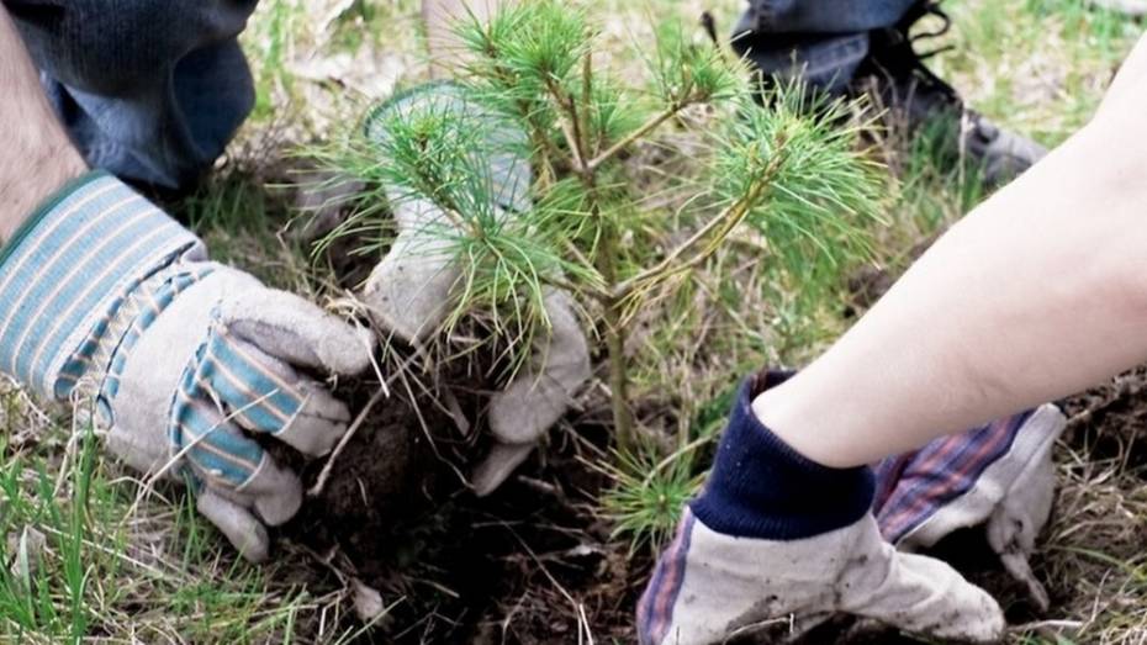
**Any idea how wide the work glove @ (437, 280) is?
[A] 0.19 m
[B] 0.11 m**
B

**What's the camera's distance to the work glove @ (437, 280)?
[A] 1.32 m
[B] 0.51 m
[C] 2.13 m
[D] 0.82 m**
A

